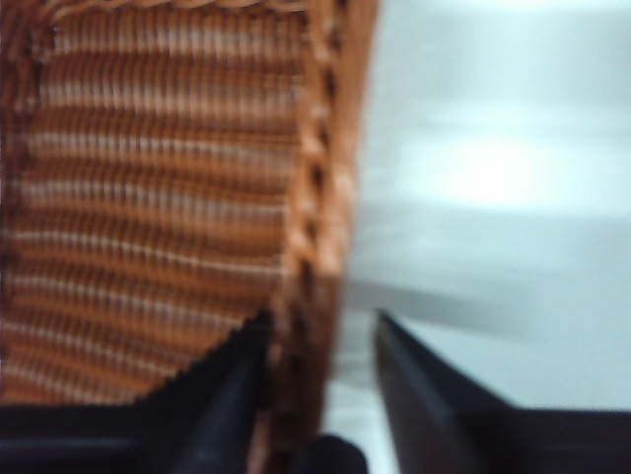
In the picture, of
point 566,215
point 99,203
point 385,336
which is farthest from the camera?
point 99,203

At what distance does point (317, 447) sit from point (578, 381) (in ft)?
0.284

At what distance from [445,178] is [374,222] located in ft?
0.095

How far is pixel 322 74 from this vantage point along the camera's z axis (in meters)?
0.123

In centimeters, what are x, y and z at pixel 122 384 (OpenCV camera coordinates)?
(-7.2, 5.4, 16.1)

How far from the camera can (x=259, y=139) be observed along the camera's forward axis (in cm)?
14.9

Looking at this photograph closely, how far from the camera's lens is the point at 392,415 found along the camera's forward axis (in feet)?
0.363

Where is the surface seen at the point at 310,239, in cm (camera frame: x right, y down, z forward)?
(-0.4, 0.1, 12.4)

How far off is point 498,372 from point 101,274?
0.472ft

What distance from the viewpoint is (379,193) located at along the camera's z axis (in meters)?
0.160

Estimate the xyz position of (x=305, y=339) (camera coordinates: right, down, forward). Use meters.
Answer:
(-0.005, 0.029, 0.123)

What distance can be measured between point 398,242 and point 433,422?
3.14 inches

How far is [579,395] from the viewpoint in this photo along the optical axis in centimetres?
13.9

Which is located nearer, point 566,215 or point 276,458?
point 276,458

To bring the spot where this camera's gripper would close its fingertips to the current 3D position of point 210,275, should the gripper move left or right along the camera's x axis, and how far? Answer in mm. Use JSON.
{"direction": "left", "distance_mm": 39}

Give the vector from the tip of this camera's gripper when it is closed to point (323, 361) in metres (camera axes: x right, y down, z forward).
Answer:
(0.000, 0.009, -0.011)

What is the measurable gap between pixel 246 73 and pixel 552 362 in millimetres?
137

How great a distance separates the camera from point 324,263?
0.122 m

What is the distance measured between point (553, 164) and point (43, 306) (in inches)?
7.48

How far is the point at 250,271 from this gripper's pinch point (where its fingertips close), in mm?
33

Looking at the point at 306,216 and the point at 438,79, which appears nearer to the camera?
the point at 306,216

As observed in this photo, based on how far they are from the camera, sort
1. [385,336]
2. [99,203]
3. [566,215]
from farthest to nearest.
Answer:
[99,203], [566,215], [385,336]

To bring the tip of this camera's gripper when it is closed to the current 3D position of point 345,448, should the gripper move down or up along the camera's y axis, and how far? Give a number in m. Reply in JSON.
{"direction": "down", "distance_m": 0.026}

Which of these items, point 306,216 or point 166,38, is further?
point 166,38

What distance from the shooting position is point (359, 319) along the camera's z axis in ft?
0.527

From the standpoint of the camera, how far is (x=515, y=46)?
14.8cm

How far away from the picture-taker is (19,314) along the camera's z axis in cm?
17.5
